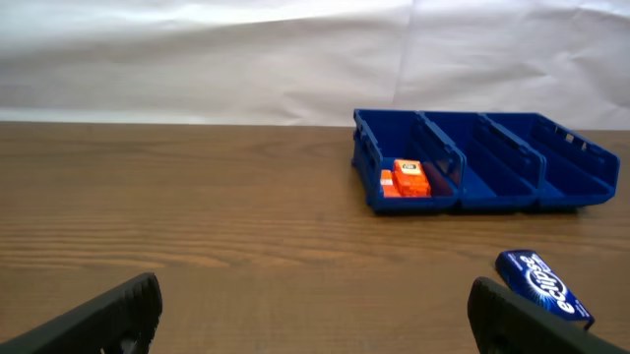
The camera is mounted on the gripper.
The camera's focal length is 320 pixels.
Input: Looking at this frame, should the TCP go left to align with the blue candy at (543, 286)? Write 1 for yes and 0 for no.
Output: 0
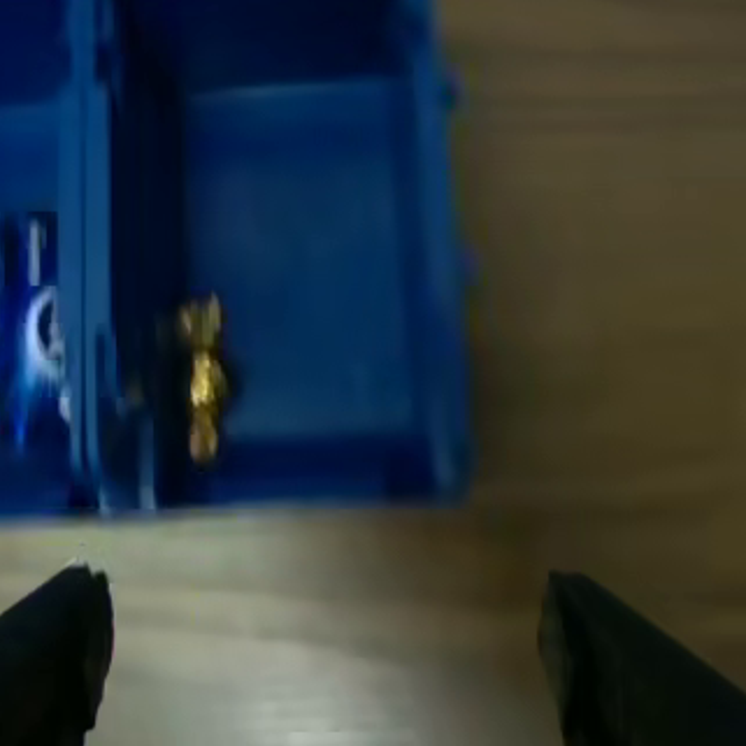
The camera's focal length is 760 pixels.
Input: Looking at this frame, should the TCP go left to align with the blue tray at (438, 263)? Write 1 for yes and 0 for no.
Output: 0
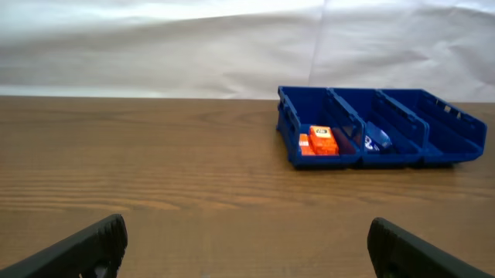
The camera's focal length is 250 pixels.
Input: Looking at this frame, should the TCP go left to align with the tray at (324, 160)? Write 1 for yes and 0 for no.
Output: 0
